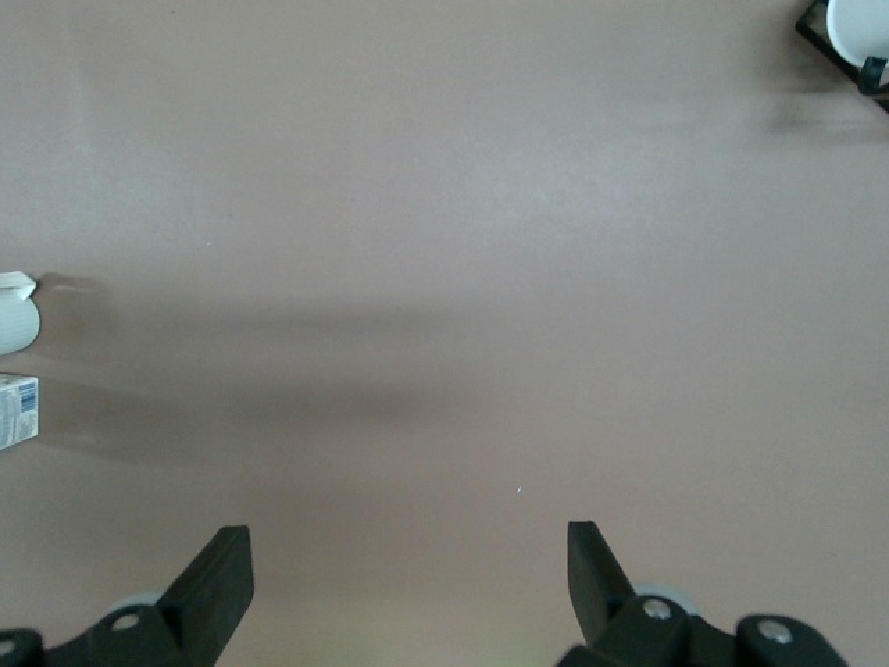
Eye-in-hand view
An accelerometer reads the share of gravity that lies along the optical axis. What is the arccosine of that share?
10 deg

